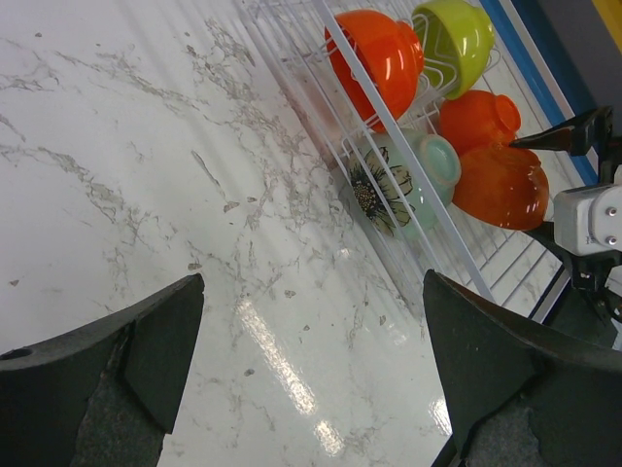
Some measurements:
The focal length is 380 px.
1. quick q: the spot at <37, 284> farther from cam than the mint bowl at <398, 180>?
no
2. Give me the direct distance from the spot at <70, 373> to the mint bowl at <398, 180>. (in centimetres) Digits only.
31.8
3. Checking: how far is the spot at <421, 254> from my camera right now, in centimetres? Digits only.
43.0
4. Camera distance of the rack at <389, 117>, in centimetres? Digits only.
29.0
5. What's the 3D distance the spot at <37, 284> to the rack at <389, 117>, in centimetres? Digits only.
27.2
